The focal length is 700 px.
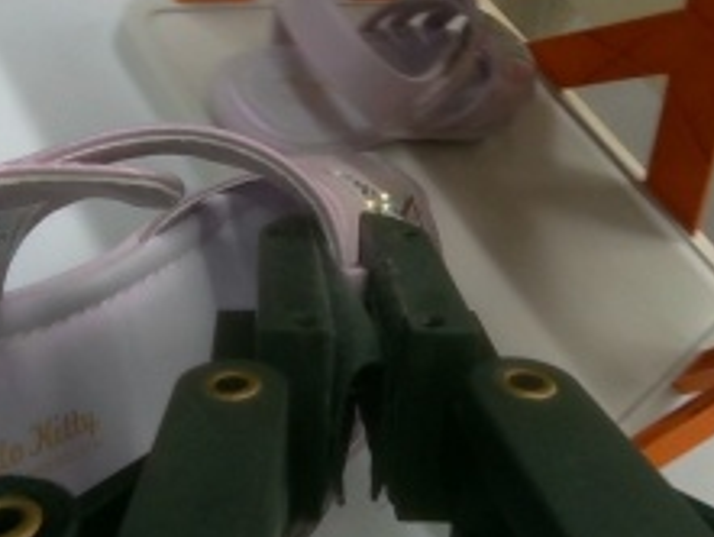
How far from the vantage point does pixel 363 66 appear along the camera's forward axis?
0.223 m

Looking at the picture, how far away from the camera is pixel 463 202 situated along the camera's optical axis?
309 millimetres

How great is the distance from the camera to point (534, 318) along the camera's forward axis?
0.950ft

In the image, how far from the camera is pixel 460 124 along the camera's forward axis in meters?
0.309

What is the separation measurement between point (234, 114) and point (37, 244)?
0.272 ft

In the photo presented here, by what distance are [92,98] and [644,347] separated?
247mm

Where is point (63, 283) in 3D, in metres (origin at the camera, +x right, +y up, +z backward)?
(-0.076, -0.004, -0.175)

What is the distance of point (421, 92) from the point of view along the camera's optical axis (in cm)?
24.0

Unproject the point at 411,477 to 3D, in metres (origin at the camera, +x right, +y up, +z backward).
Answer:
(0.006, -0.024, -0.084)

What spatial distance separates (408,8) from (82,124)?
0.132 meters

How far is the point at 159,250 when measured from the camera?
18.8 centimetres

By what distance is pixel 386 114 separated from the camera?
241mm

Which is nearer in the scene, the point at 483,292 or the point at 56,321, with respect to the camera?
the point at 56,321

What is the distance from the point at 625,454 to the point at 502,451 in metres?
0.010

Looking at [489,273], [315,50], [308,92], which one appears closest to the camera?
[315,50]

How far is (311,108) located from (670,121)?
229 millimetres

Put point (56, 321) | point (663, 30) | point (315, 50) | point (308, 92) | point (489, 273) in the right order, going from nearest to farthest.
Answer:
point (56, 321)
point (315, 50)
point (308, 92)
point (489, 273)
point (663, 30)

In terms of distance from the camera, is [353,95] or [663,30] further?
[663,30]

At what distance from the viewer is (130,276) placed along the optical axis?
0.604 ft

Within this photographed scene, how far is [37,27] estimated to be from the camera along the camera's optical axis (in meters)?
0.240

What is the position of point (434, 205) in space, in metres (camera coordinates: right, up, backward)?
(0.031, 0.027, -0.297)

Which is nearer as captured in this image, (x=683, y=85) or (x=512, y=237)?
(x=512, y=237)

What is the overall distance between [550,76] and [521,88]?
111 millimetres
